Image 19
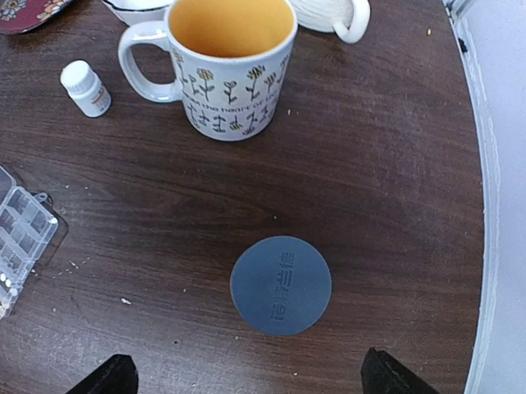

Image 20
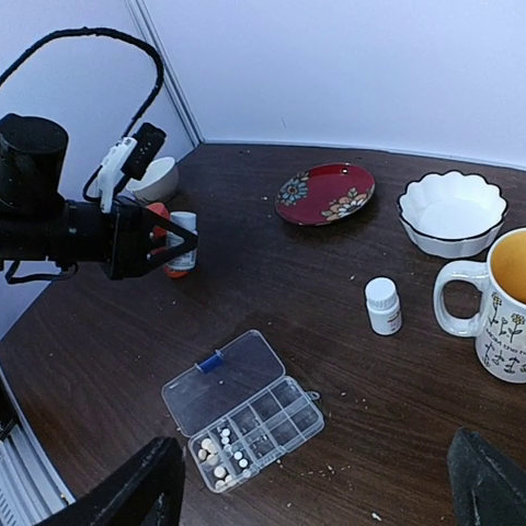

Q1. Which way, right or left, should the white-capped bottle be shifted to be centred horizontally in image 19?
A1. right

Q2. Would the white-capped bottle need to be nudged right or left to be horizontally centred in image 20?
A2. left

